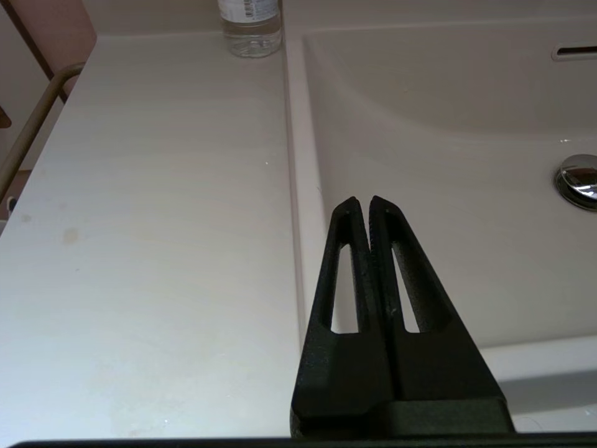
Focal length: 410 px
the point at column 442, row 215 distance to camera = 14.3 in
distant one of the point at column 239, row 247, the point at column 550, row 374 = the point at column 239, row 247
farthest of the point at column 62, row 51 and the point at column 372, row 117 = the point at column 62, row 51
measured depth of the point at column 12, row 238 = 13.8 in
estimated 3D distance, the point at column 12, row 238 to the point at column 62, row 51 = 13.0 in
